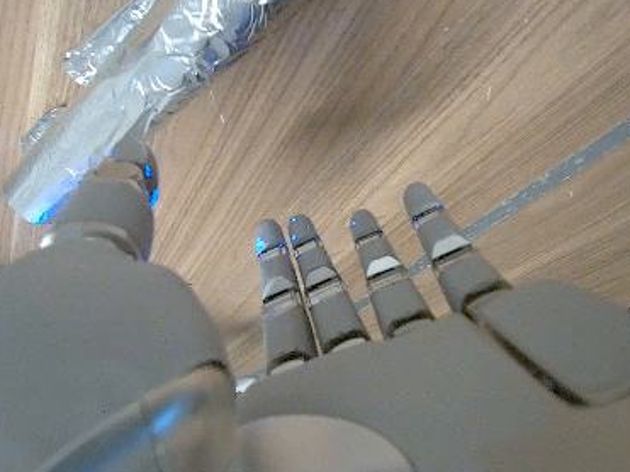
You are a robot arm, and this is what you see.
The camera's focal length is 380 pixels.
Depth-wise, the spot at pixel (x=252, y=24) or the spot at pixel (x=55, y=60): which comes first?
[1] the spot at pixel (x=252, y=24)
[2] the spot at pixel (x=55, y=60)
1
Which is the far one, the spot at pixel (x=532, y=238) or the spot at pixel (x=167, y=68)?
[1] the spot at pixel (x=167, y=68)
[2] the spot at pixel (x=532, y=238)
2
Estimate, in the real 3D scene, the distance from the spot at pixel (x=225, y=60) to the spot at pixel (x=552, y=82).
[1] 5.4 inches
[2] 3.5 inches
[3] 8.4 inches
3
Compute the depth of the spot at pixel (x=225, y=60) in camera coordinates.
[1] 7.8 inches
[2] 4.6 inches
1
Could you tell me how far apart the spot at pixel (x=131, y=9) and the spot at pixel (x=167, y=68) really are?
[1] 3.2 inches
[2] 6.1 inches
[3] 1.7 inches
3
